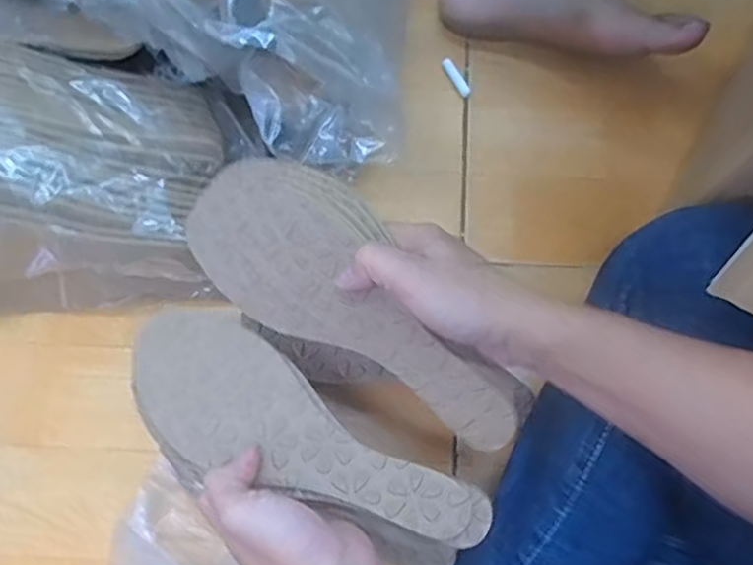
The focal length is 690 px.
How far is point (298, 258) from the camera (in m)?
0.393
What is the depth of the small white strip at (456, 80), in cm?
60.0
